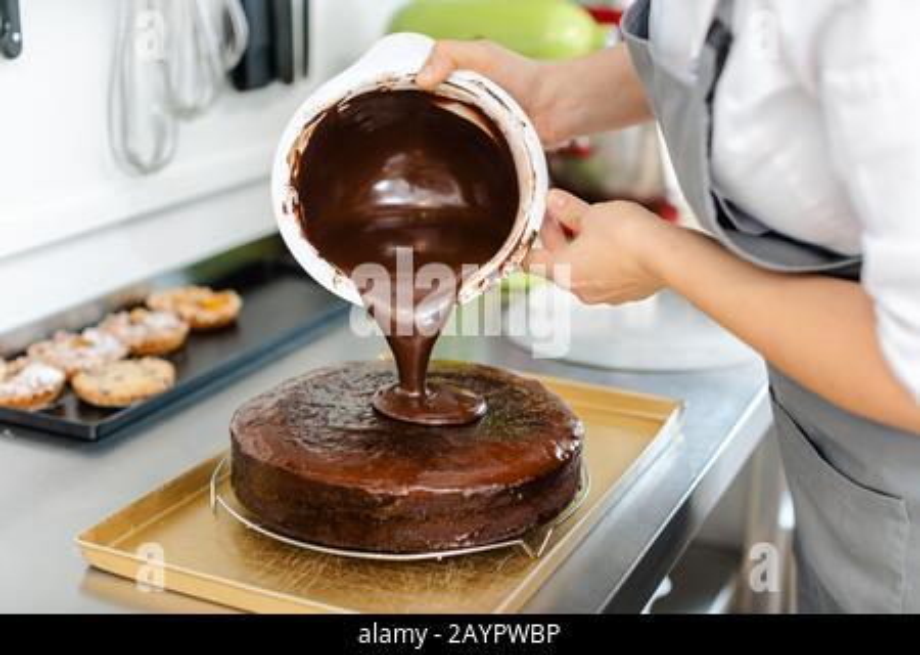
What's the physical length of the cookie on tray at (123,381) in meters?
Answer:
I'd say 0.09 meters.
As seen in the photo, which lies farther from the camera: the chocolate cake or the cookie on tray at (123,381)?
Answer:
The cookie on tray is further away.
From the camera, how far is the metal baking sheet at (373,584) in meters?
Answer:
Looks like 1.40 meters.
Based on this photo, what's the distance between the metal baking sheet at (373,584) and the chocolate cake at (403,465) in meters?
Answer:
About 0.09 meters apart.
